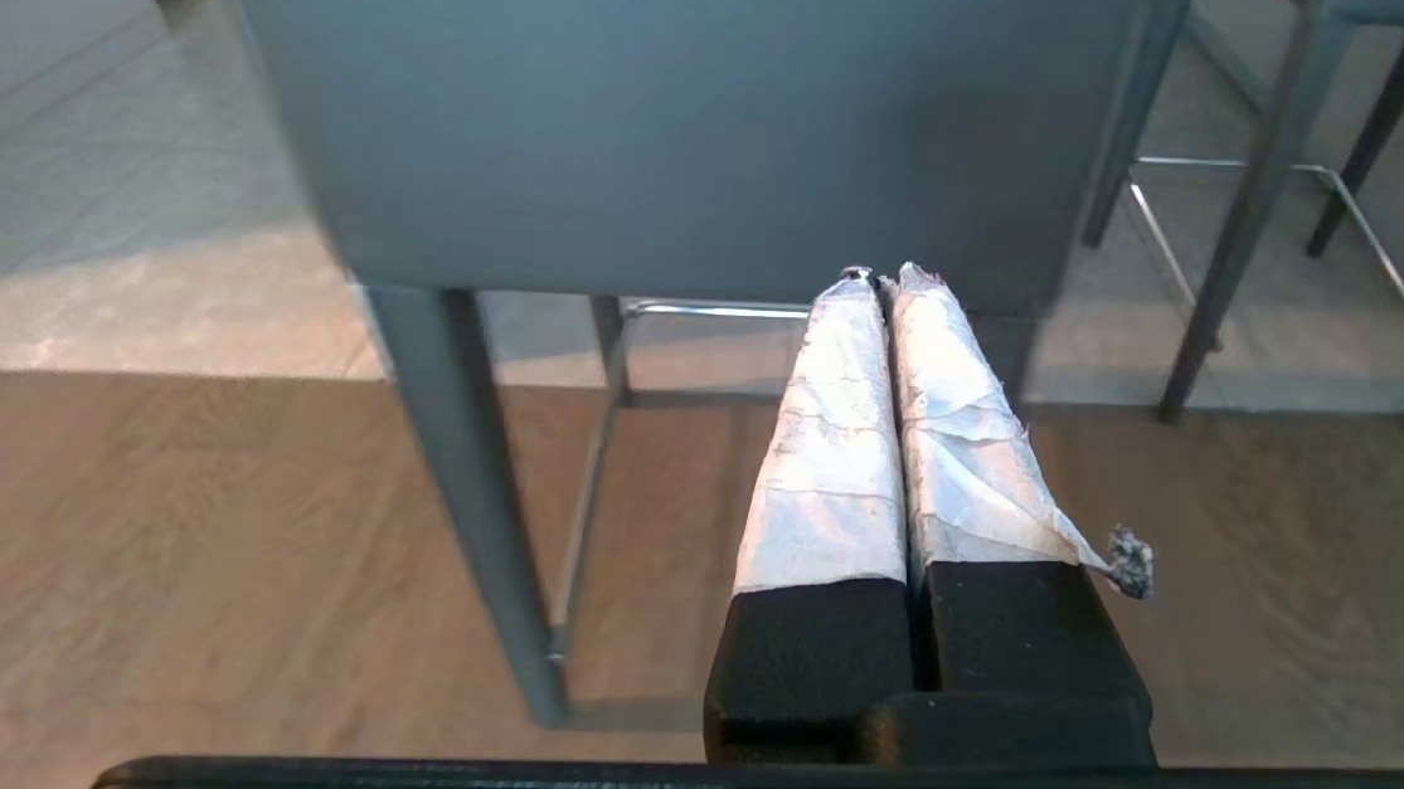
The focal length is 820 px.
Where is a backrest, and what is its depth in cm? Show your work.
Location: (646, 88)
Edges: (277, 98), (1113, 98)
Span in pixels = 1113 - 277 = 836 px
True span ~ 35.3 cm
Depth = focal length * true span / span in pixels = 820 * 35.3 / 836 = 34.6 cm
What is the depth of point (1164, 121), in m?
1.742
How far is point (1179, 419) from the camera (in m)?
1.082
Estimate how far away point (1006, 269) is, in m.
0.397
